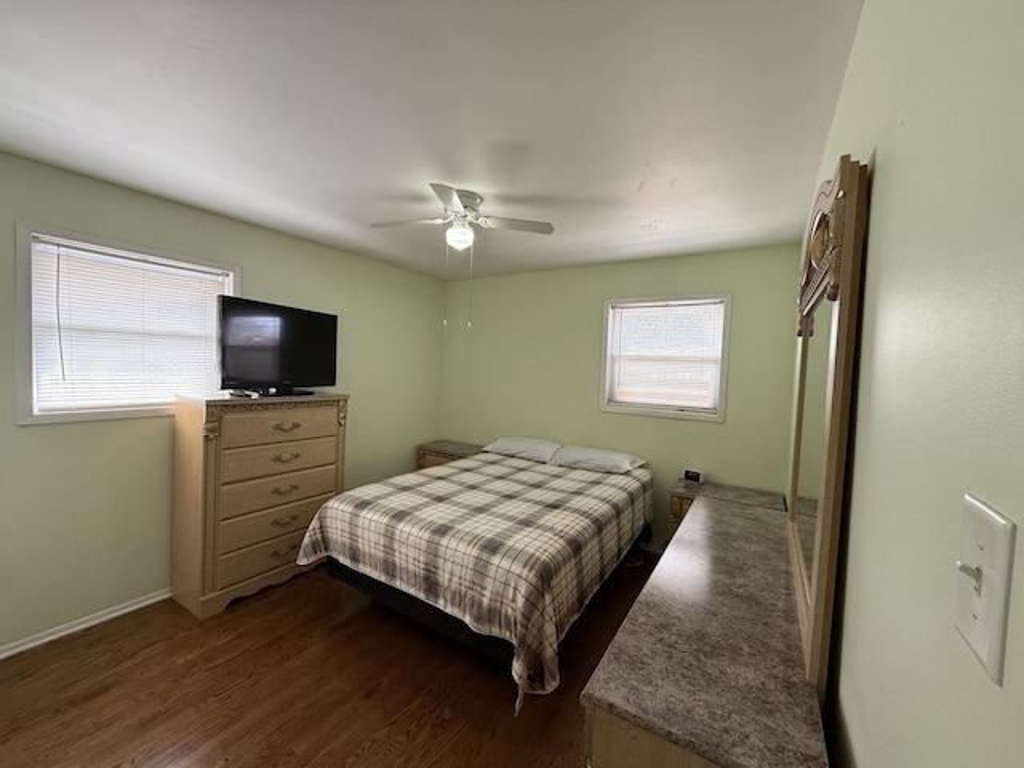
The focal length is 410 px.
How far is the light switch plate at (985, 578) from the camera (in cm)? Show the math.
Endpoints: (965, 494), (1002, 685)
Actual size ≈ 17.6 cm
Size in the image = √((1002 − 965)² + (685 − 494)²) = 195 px
Depth = focal length × actual size ÷ size in the image = 410 × 17.6 ÷ 195 = 37.0 cm
